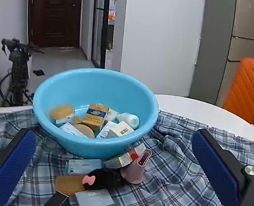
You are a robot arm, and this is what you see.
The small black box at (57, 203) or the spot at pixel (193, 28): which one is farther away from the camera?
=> spot at pixel (193, 28)
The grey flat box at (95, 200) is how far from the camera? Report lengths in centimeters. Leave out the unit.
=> 31.4
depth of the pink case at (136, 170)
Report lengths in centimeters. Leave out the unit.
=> 36.5
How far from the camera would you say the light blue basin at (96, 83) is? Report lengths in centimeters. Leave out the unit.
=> 56.5
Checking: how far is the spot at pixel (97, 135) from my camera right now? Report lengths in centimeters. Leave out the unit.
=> 48.7
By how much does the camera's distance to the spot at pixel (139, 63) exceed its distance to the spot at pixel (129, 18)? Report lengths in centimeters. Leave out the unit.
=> 26.9
